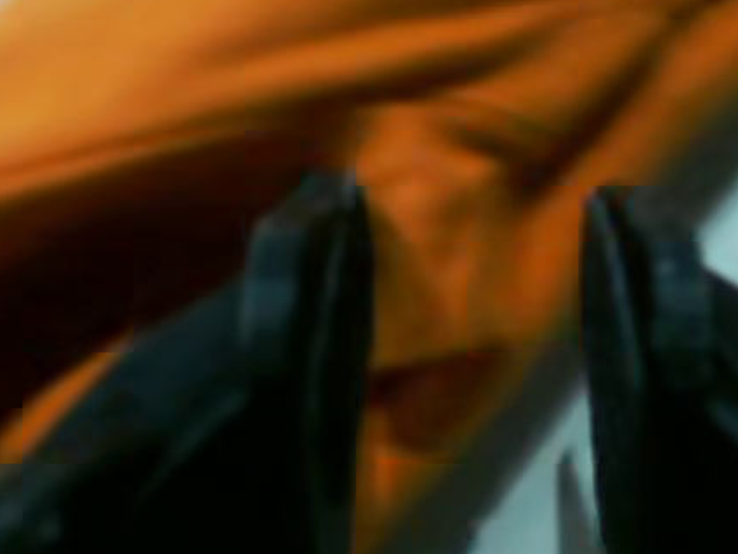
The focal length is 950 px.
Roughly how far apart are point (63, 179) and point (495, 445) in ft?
0.249

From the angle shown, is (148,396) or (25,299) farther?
(25,299)

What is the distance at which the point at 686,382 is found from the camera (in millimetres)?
74

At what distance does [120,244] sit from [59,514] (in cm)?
7.9

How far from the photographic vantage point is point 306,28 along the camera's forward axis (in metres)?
0.133

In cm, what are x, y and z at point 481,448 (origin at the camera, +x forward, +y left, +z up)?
(15.3, -1.9, -2.8)

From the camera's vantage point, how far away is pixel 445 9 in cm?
13.5

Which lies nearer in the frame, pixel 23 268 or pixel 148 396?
pixel 148 396

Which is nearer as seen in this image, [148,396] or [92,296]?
[148,396]

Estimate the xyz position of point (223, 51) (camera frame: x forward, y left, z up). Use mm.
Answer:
(133, 19, 30)

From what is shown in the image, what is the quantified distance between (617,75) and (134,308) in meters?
0.079

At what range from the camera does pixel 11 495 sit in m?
0.070

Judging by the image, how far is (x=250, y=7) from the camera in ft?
0.437

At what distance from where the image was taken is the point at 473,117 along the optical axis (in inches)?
5.22

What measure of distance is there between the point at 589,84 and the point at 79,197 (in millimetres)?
73

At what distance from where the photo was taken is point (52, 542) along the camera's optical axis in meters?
0.066

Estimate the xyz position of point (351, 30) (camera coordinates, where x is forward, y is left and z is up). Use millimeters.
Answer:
(134, 2, 34)

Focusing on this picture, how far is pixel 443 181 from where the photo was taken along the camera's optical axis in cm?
13.2

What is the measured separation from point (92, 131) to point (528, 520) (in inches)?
3.43

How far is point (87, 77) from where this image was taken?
137 mm
